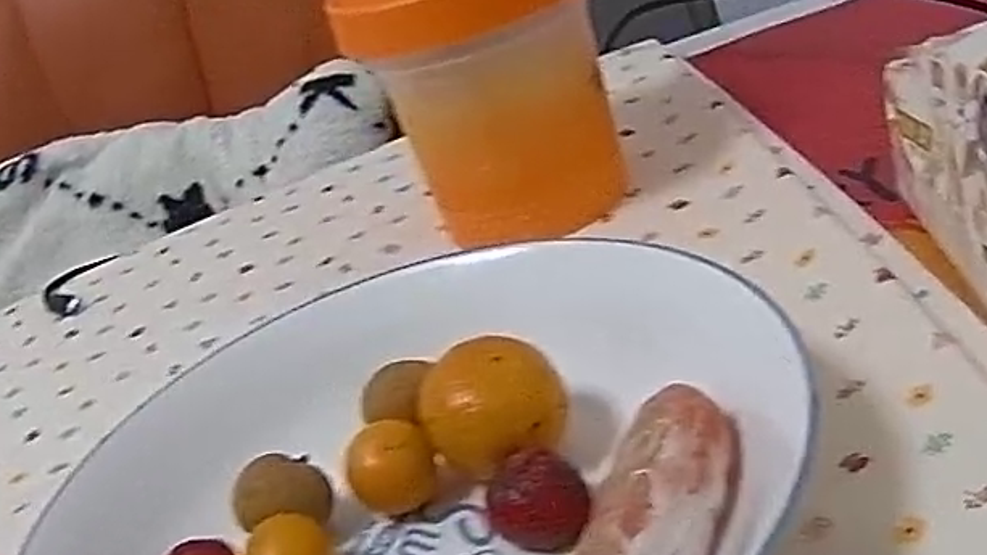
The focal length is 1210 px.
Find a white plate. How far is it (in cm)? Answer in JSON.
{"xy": [631, 322], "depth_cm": 32.3}
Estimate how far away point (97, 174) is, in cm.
92.2
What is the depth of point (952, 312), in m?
0.311
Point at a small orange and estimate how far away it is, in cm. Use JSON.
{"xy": [488, 394], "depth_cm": 30.2}
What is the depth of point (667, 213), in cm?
43.2
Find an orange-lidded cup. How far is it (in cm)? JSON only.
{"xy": [479, 39], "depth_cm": 40.3}
